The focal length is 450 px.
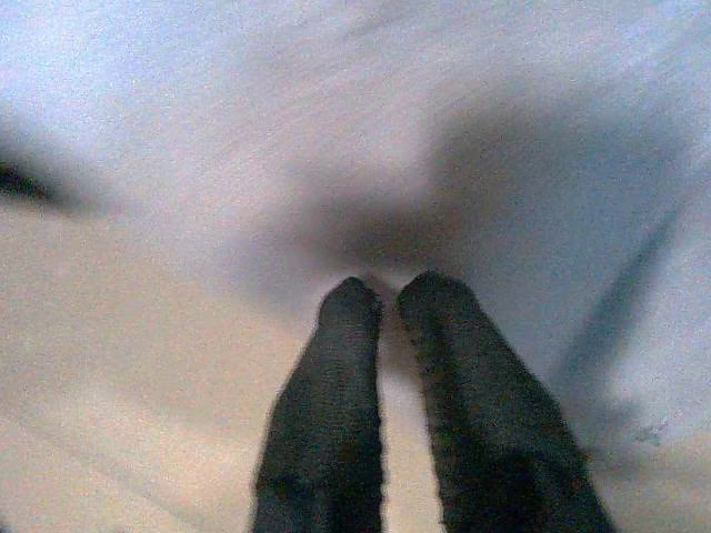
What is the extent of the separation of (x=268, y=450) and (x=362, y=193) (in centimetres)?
5.0

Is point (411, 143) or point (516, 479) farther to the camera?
point (411, 143)

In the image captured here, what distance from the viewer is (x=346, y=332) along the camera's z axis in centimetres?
7.6

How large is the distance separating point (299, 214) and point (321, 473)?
0.174 ft

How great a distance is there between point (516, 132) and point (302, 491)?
0.07 m

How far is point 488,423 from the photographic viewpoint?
5.9 centimetres

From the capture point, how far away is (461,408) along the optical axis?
0.06 meters

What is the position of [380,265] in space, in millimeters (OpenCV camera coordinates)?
(5, 0, 100)

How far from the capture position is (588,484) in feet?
0.18

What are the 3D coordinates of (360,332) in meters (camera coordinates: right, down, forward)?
(0.000, 0.011, 0.076)

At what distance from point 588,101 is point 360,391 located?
0.06 metres

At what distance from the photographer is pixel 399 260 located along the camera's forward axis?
9.8 cm

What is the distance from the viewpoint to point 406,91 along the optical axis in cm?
7.6

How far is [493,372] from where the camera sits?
65mm

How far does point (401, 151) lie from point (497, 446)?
0.170ft

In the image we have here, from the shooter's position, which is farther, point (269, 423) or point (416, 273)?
point (416, 273)

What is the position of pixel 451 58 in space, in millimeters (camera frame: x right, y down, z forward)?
(15, -33, 73)

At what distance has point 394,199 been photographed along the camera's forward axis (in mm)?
89

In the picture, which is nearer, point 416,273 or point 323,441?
point 323,441

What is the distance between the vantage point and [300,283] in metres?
0.11

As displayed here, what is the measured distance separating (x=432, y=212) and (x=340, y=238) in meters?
0.02
